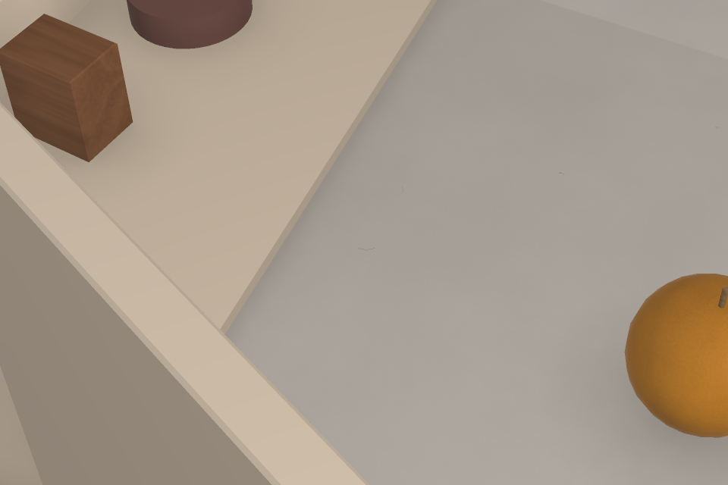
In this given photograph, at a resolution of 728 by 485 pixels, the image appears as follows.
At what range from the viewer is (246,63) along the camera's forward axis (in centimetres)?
70.1

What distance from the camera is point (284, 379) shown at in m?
0.570

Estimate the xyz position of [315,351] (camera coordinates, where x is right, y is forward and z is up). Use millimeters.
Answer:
(-21, 580, -46)

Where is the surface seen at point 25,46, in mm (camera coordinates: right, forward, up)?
(-158, 634, 92)

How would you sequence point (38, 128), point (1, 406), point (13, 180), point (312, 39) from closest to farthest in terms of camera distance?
1. point (13, 180)
2. point (1, 406)
3. point (38, 128)
4. point (312, 39)

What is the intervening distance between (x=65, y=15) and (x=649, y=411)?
1.228 feet

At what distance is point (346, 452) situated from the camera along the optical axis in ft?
1.785

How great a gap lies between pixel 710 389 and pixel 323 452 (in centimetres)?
28.5

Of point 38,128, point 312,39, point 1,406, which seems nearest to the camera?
point 1,406

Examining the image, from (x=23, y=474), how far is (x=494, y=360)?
0.198 metres

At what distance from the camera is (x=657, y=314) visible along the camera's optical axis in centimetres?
52.1

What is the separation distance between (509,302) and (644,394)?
89mm

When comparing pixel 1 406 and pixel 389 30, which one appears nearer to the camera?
pixel 1 406

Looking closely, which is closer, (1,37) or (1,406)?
(1,406)

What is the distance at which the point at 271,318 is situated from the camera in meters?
0.593

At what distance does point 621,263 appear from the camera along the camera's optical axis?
0.610m

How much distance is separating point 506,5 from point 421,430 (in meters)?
0.285

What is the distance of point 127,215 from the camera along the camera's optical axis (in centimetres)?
62.8

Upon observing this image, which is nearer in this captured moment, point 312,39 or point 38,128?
point 38,128

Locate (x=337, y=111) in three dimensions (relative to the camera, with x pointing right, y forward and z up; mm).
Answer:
(-13, 674, 65)

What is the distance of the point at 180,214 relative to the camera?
62.8cm

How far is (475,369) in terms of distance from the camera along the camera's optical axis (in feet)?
1.873
